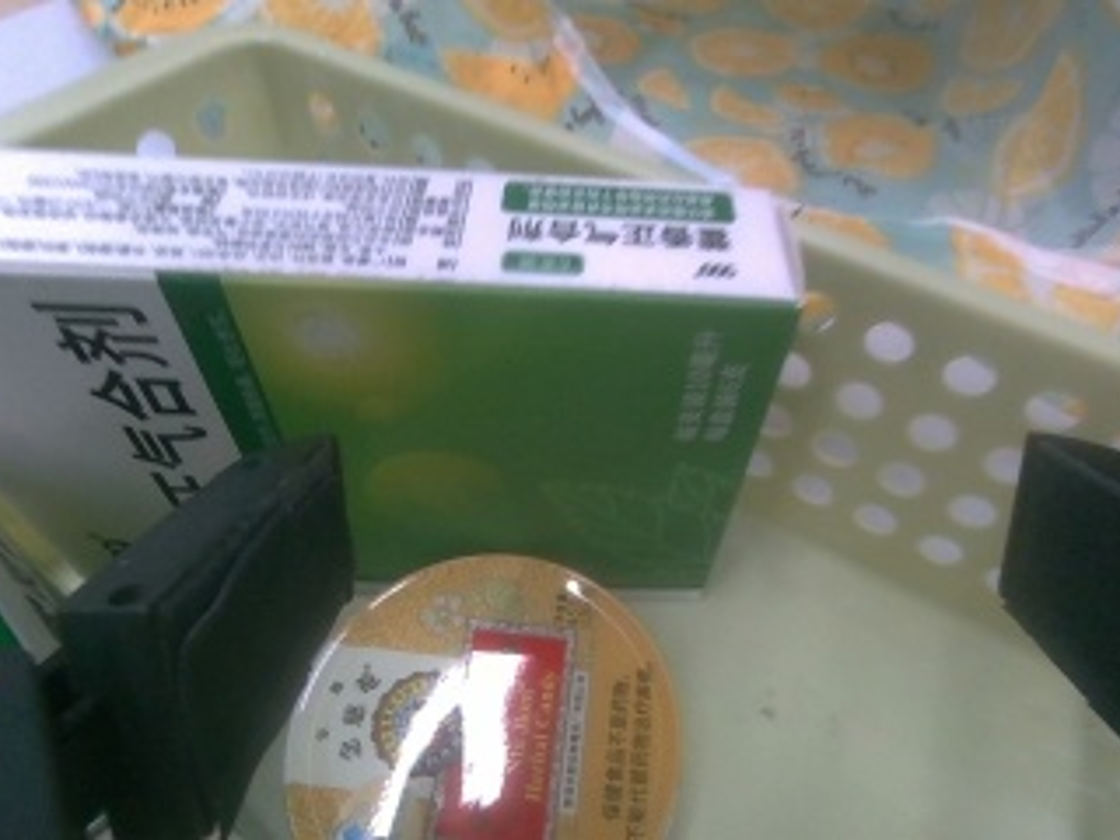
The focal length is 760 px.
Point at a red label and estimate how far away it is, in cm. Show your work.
Position in the image: (498, 803)
Endpoints: (464, 732), (558, 745)
Size in pixels = sqrt((558 - 464)**2 + (745 - 732)**2) = 95 px
Real size ~ 1.7 cm
Depth = focal length * real size / size in pixels = 760 * 1.7 / 95 = 13.6 cm
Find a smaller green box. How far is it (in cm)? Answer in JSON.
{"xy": [138, 316], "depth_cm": 10.8}
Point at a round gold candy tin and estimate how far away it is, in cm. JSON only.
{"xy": [488, 726], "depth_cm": 13.6}
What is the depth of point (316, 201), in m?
0.113
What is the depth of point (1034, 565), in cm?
8.7
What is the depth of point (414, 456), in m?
0.133
